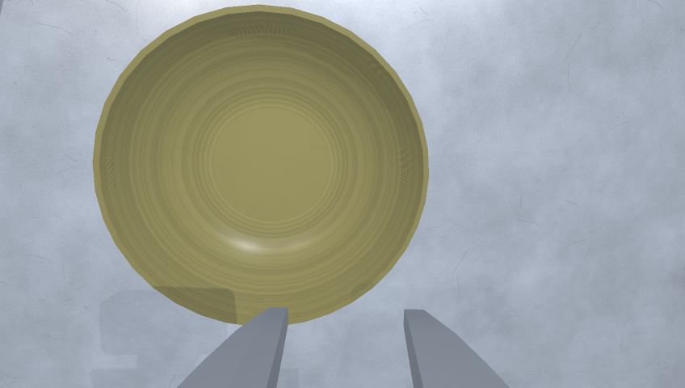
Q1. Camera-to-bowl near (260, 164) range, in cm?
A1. About 26.6 cm.

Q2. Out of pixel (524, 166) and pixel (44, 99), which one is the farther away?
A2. Pixel (524, 166).

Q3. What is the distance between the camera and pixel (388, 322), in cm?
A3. 31.8 cm or so.

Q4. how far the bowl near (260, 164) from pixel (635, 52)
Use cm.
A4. Straight line: 26.4 cm.

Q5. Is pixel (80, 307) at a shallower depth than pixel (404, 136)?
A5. no

